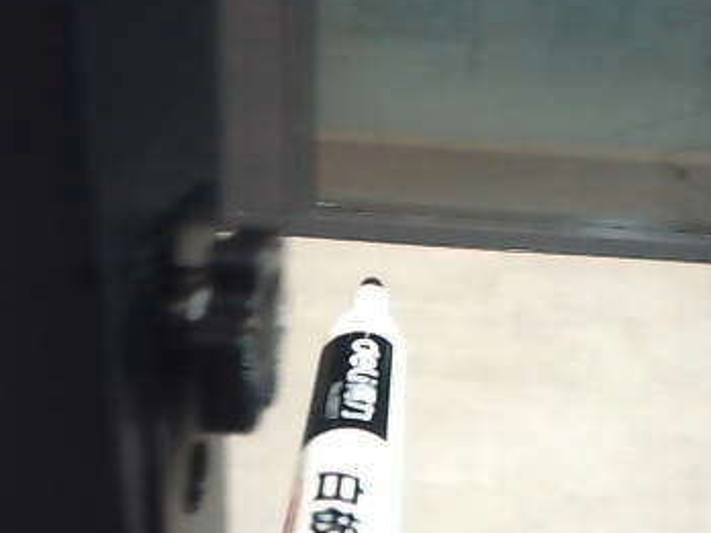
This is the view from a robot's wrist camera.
The camera depth at the spot at pixel <693, 152> is 1975 mm.
The camera depth at the black knob near <229, 331> is 102 mm.
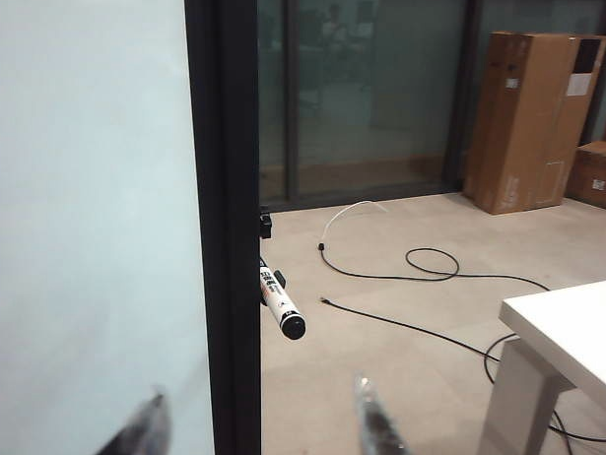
The camera depth at the spot at pixel <373, 322> is 1738 mm.
The camera depth at the pen near <281, 301> is 296 mm.
